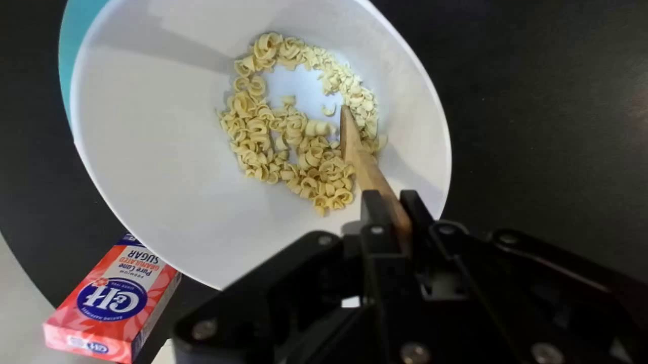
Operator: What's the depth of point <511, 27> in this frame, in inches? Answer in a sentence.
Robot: The z-distance from the camera to point <511, 27> is 14.3 in.
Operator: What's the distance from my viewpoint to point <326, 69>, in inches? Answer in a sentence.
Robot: The camera sees point <326, 69> at a depth of 15.0 in.
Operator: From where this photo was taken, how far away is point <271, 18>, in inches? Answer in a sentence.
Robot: Point <271, 18> appears at a camera distance of 13.3 in.
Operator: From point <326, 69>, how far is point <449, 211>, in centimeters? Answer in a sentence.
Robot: The real-world distance between point <326, 69> and point <449, 211> is approximately 23.8 cm.
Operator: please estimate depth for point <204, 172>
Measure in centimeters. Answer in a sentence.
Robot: In this image, the depth of point <204, 172> is roughly 39.5 cm.
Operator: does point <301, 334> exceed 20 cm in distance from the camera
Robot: no
